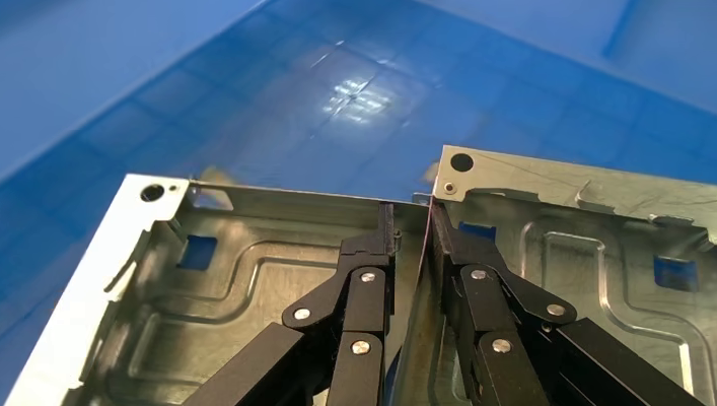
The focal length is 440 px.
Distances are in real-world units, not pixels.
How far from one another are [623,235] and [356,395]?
0.124 metres

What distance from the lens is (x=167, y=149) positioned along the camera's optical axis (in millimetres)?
214

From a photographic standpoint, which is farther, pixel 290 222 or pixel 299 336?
pixel 290 222

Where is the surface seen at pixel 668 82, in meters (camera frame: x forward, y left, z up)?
(0.209, -0.154, 0.060)

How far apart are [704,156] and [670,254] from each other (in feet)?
0.257

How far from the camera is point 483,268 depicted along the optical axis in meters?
0.111

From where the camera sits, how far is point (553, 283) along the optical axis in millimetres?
148

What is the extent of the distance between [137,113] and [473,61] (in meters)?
0.174

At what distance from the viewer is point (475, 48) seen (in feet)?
0.788

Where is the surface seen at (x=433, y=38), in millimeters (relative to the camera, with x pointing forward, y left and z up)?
(247, -42, 92)

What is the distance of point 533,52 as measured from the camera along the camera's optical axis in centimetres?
23.7

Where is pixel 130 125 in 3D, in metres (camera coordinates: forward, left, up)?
(0.225, 0.111, 0.038)

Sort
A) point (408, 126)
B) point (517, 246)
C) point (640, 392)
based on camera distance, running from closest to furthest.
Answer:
point (640, 392) → point (517, 246) → point (408, 126)

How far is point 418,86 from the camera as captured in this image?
8.92 inches

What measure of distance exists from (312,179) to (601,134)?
0.138m

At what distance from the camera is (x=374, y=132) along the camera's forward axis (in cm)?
21.2

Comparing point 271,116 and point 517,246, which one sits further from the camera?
point 271,116

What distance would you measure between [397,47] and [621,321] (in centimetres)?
17.5

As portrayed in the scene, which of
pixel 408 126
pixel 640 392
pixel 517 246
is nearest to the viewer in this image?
pixel 640 392

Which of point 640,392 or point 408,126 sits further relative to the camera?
point 408,126

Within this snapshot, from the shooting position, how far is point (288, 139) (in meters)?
0.212

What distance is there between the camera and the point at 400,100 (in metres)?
0.222
